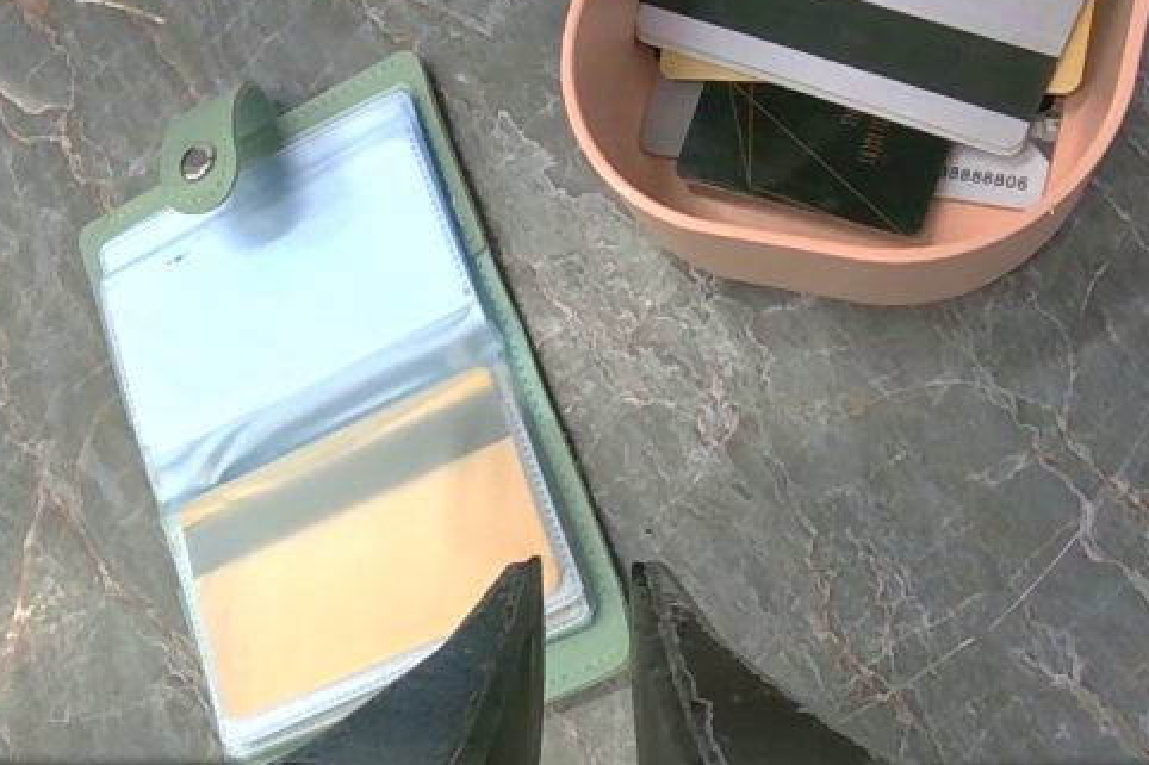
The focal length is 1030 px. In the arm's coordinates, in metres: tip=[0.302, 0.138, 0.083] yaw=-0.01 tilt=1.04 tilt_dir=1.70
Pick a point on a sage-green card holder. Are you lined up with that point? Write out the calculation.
Sage-green card holder: pixel (344, 420)
Spot straight below the gripper: (672, 588)
Error right in the picture ≈ -0.074 m
Error up in the picture ≈ 0.038 m
Picture right, in the arm's axes = (cos(yaw), sin(yaw)) = (cos(-0.01), sin(-0.01)) = (1.000, -0.010)
Picture up, in the arm's axes = (-sin(yaw), cos(yaw)) = (0.010, 1.000)
Move = error right × picture right + error up × picture up = -0.074 × (1.000, -0.010) + 0.038 × (0.010, 1.000) = (-0.074, 0.039) m
Target = tip + move = (0.302, 0.138) + (-0.074, 0.039) = (0.228, 0.177) m
Length of the move = √((-0.074)² + 0.039²) = 0.084 m
Lined up (within 0.02 m)? 0.084 ≥ 0.02, so no
